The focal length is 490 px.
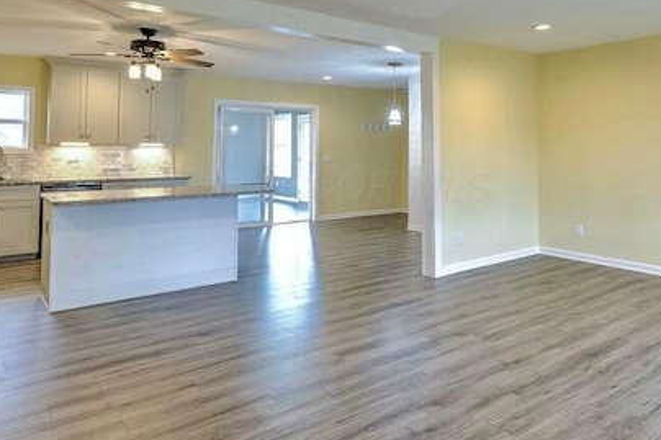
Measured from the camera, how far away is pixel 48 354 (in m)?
3.59

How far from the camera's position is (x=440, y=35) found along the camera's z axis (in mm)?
5071

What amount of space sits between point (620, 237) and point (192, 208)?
4742 mm

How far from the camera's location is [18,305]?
473 cm

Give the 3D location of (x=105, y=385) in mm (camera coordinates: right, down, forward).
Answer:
(-1281, 944, 3103)

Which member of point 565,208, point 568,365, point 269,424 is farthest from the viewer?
point 565,208

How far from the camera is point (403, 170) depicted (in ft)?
34.6

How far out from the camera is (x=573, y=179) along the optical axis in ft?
19.2

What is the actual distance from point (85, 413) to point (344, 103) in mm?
7738

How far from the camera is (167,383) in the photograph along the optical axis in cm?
309

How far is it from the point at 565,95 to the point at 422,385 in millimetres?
4521

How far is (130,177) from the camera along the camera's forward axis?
764 cm

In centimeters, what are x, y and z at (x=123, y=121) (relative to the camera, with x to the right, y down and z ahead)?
(-289, -141, 730)

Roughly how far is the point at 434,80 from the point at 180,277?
328 centimetres

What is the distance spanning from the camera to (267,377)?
3.11m

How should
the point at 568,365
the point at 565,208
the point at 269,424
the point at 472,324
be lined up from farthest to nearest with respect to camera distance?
the point at 565,208 → the point at 472,324 → the point at 568,365 → the point at 269,424

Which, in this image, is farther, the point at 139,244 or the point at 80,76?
the point at 80,76

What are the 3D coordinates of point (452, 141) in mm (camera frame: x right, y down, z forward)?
(1370, -881, 5351)

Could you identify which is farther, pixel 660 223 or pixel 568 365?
pixel 660 223

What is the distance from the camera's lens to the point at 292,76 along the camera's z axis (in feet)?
27.0

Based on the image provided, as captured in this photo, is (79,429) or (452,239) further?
(452,239)

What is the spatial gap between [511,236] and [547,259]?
1.73ft

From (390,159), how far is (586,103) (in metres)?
5.11
